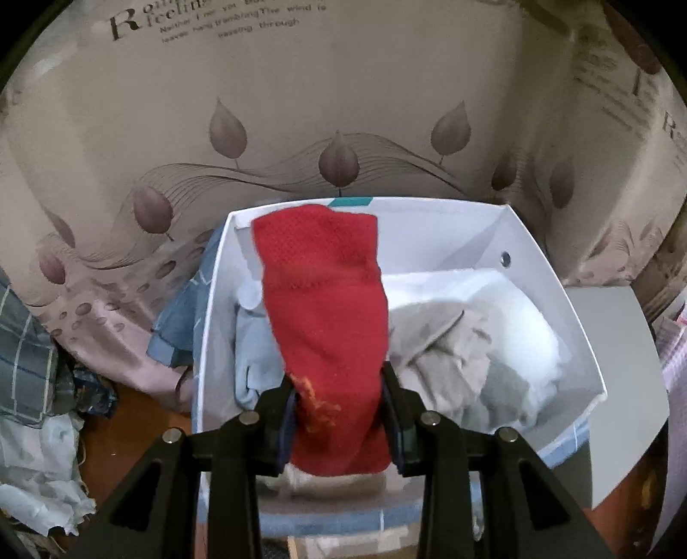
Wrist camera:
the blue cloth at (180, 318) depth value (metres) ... 0.388
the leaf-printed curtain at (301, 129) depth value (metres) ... 0.291
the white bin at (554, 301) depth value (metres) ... 0.193
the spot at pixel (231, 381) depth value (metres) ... 0.163
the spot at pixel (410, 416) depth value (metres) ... 0.081
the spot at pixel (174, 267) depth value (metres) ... 0.391
